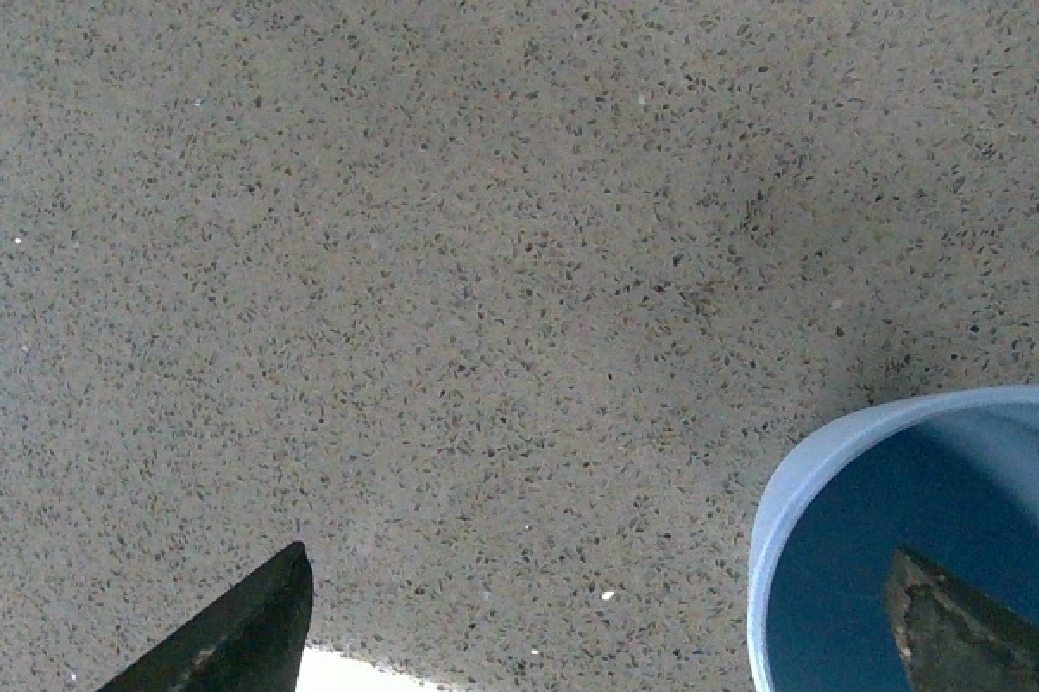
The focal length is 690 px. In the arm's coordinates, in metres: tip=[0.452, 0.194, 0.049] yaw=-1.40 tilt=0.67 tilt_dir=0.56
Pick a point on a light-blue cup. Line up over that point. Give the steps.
Light-blue cup: pixel (965, 475)
Where the gripper would land: (658, 527)
Gap right in the image: about 0.085 m
Gap up in the image: about 0.017 m
Image right, in the arm's axes = (cos(yaw), sin(yaw)) = (cos(-1.40), sin(-1.40)) = (0.170, -0.985)
Image up, in the arm's axes = (-sin(yaw), cos(yaw)) = (0.985, 0.170)
Move = gap right * image right + gap up * image up = 0.085 * (0.170, -0.985) + 0.017 * (0.985, 0.170) = (0.031, -0.081) m
New position = tip + move = (0.452, 0.194) + (0.031, -0.081) = (0.483, 0.113) m
Length of the move = sqrt(0.031^2 + (-0.081)^2) = 0.087 m
Lined up before moving (within 0.02 m)? 0.087 >= 0.02, so no
